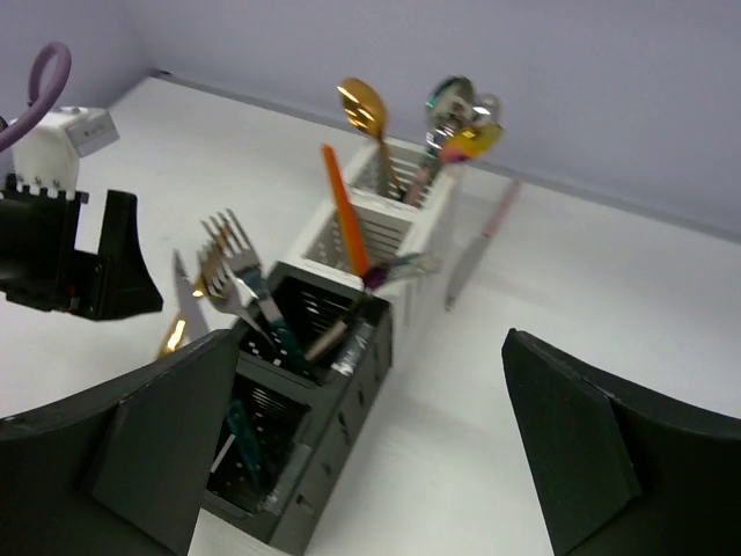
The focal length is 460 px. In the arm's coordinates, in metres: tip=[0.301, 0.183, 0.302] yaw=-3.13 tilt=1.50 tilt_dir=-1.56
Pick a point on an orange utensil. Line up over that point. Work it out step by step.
Orange utensil: at (345, 209)
Where the gripper would land: (385, 510)
Offset right in the picture ≈ -0.029 m
Offset up in the picture ≈ 0.228 m
Picture right, in the arm's axes = (cos(yaw), sin(yaw)) = (cos(-3.13), sin(-3.13)) = (-1.000, -0.012)
Picture up, in the arm's axes = (-sin(yaw), cos(yaw)) = (0.012, -1.000)
Move = offset right × picture right + offset up × picture up = -0.029 × (-1.000, -0.012) + 0.228 × (0.012, -1.000) = (0.032, -0.228) m
Target = tip + move = (0.301, 0.183) + (0.032, -0.228) = (0.333, -0.045) m
Length of the move = √(0.032² + (-0.228)²) = 0.230 m
Lined up before the move (within 0.02 m)? 0.230 ≥ 0.02, so no
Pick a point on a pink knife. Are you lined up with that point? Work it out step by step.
Pink knife: at (482, 238)
Where the gripper would land: (385, 510)
Offset right in the picture ≈ 0.124 m
Offset up in the picture ≈ 0.301 m
Picture right, in the arm's axes = (cos(yaw), sin(yaw)) = (cos(-3.13), sin(-3.13)) = (-1.000, -0.012)
Picture up, in the arm's axes = (-sin(yaw), cos(yaw)) = (0.012, -1.000)
Move = offset right × picture right + offset up × picture up = 0.124 × (-1.000, -0.012) + 0.301 × (0.012, -1.000) = (-0.120, -0.302) m
Target = tip + move = (0.301, 0.183) + (-0.120, -0.302) = (0.181, -0.119) m
Length of the move = √((-0.120)² + (-0.302)²) = 0.325 m
Lined up (within 0.02 m)? 0.325 ≥ 0.02, so no
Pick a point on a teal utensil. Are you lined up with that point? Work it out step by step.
Teal utensil: at (242, 434)
Where the gripper would land: (385, 510)
Offset right in the picture ≈ -0.104 m
Offset up in the picture ≈ 0.035 m
Picture right, in the arm's axes = (cos(yaw), sin(yaw)) = (cos(-3.13), sin(-3.13)) = (-1.000, -0.012)
Picture up, in the arm's axes = (-sin(yaw), cos(yaw)) = (0.012, -1.000)
Move = offset right × picture right + offset up × picture up = -0.104 × (-1.000, -0.012) + 0.035 × (0.012, -1.000) = (0.104, -0.034) m
Target = tip + move = (0.301, 0.183) + (0.104, -0.034) = (0.405, 0.149) m
Length of the move = √(0.104² + (-0.034)²) = 0.109 m
Lined up (within 0.02 m)? 0.109 ≥ 0.02, so no
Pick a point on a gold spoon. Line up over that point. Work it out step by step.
Gold spoon: at (365, 105)
Where the gripper would land: (385, 510)
Offset right in the picture ≈ -0.010 m
Offset up in the picture ≈ 0.344 m
Picture right, in the arm's axes = (cos(yaw), sin(yaw)) = (cos(-3.13), sin(-3.13)) = (-1.000, -0.012)
Picture up, in the arm's axes = (-sin(yaw), cos(yaw)) = (0.012, -1.000)
Move = offset right × picture right + offset up × picture up = -0.010 × (-1.000, -0.012) + 0.344 × (0.012, -1.000) = (0.014, -0.344) m
Target = tip + move = (0.301, 0.183) + (0.014, -0.344) = (0.315, -0.161) m
Length of the move = √(0.014² + (-0.344)²) = 0.344 m
Lined up before the move (within 0.02 m)? 0.344 ≥ 0.02, so no
